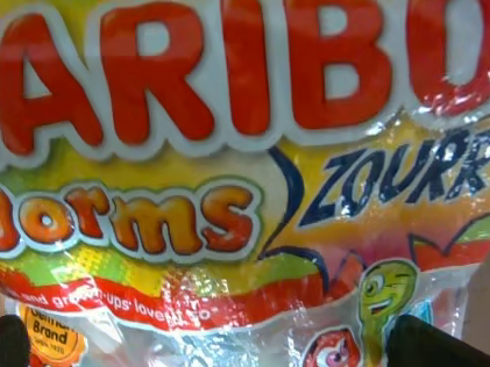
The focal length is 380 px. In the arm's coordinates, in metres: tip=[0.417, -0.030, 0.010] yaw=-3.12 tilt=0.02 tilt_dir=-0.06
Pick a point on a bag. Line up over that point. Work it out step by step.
Bag: pixel (221, 174)
Spot straight below the gripper: (205, 345)
Offset right in the image ~ 0.003 m
Offset up in the image ~ 0.050 m
Image right, in the arm's axes = (cos(yaw), sin(yaw)) = (cos(-3.12), sin(-3.12)) = (-1.000, -0.022)
Image up, in the arm's axes = (-sin(yaw), cos(yaw)) = (0.022, -1.000)
Move = offset right * image right + offset up * image up = 0.003 * (-1.000, -0.022) + 0.050 * (0.022, -1.000) = (-0.002, -0.050) m
New position = tip + move = (0.417, -0.030) + (-0.002, -0.050) = (0.415, -0.080) m
Length of the move = sqrt((-0.002)**2 + (-0.050)**2) = 0.050 m
Lined up to begin with (within 0.02 m)? 0.050 >= 0.02, so no
